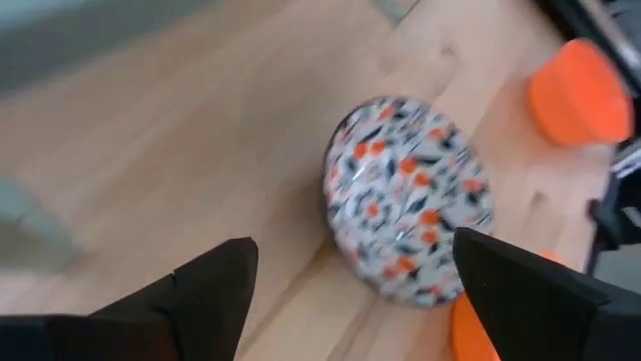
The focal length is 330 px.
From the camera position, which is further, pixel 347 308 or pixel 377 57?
pixel 377 57

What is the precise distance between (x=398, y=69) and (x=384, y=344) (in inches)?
9.15

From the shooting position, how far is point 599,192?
414mm

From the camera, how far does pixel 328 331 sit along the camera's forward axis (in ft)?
0.686

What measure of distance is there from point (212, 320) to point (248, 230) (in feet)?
0.424

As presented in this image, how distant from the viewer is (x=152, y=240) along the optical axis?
0.179m

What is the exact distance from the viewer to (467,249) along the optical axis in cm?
9.8

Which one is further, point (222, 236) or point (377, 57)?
point (377, 57)

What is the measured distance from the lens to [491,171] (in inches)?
12.88

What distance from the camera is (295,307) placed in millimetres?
205

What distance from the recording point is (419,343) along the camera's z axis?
0.774 ft

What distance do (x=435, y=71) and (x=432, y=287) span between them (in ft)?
0.758

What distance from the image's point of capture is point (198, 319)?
6.8cm

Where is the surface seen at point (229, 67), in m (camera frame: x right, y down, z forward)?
(-0.065, -0.080, 0.224)

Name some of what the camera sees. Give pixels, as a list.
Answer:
- bowl (409, 206)

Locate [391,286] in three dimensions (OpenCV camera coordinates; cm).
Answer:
(3.6, 5.4, 17.1)

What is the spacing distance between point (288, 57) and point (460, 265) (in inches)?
7.98

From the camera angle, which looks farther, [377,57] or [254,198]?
[377,57]
